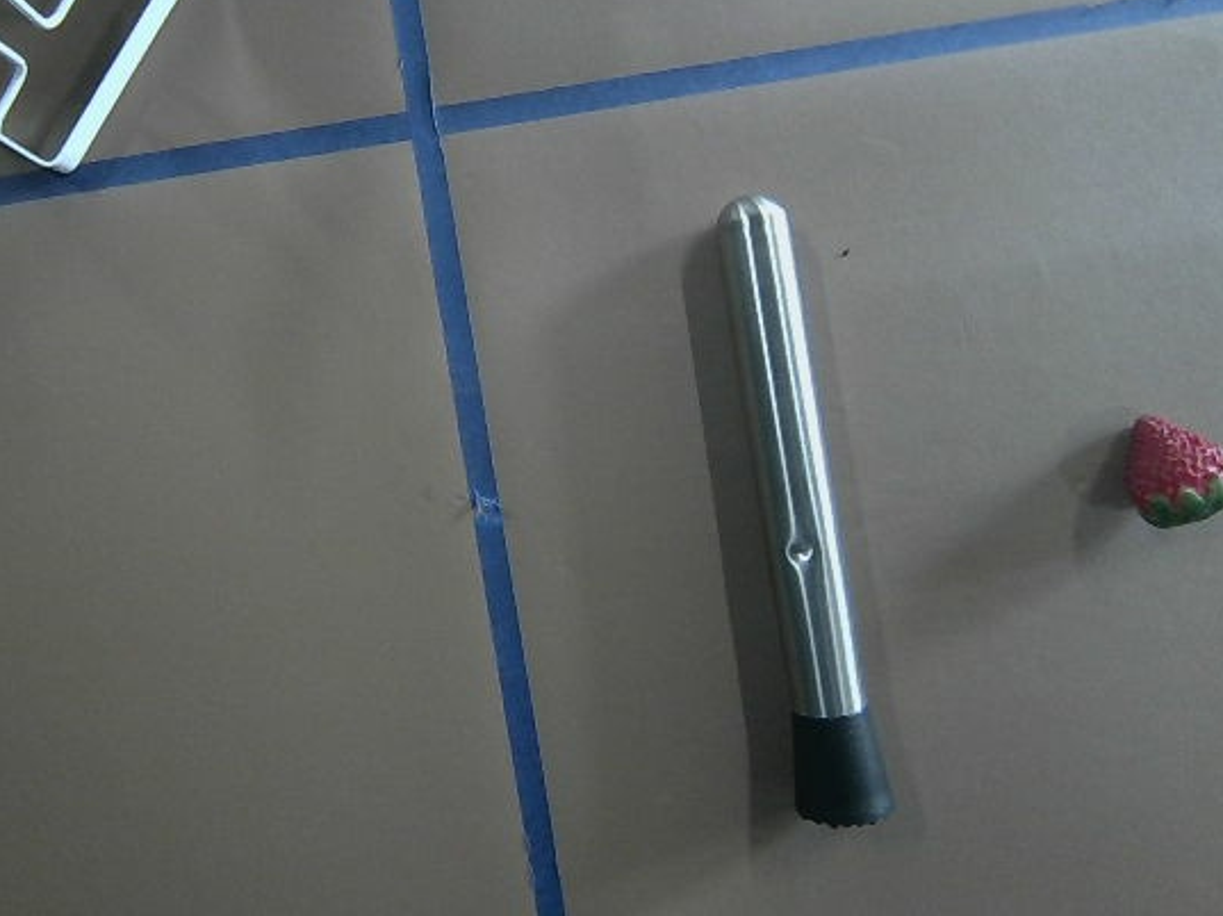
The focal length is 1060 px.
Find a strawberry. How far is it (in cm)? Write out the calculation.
Position in the image: (1178, 472)
Opposite edges: (1177, 424), (1177, 525)
Apparent span = 525 - 424 = 101 px
True span ~ 3.4 cm
Distance from the camera = focal length * true span / apparent span = 1060 * 3.4 / 101 = 35.7 cm
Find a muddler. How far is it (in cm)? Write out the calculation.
Position in the image: (800, 532)
Opposite edges: (761, 198), (846, 825)
Apparent span = sqrt((846 - 761)**2 + (825 - 198)**2) = 633 px
True span ~ 20.7 cm
Distance from the camera = focal length * true span / apparent span = 1060 * 20.7 / 633 = 34.7 cm
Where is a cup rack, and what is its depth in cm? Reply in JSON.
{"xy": [3, 26], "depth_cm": 35.8}
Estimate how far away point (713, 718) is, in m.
0.366
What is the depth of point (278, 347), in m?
0.363
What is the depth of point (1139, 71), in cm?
36.5
